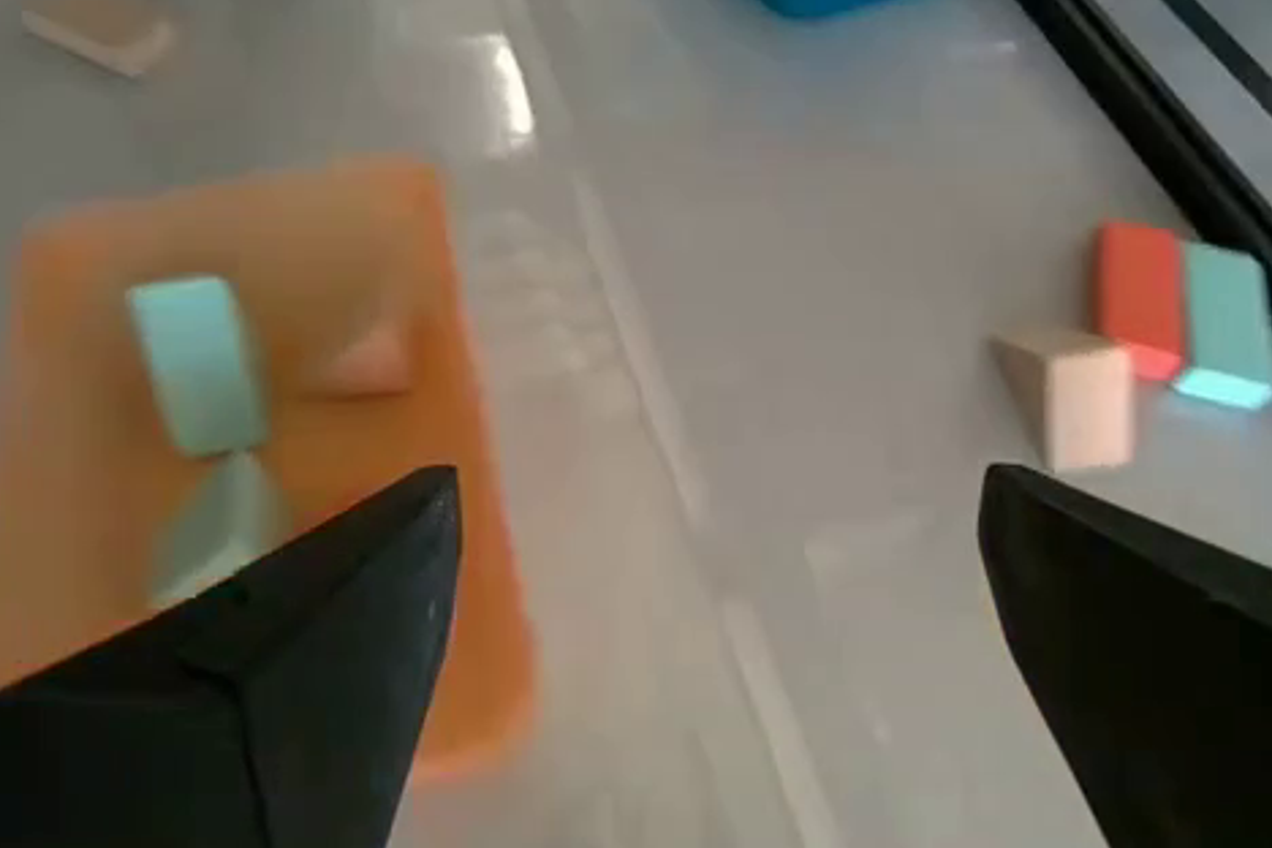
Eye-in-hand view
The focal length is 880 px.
the light blue-green block near column 1232, row 343 width (inches) = 1.2
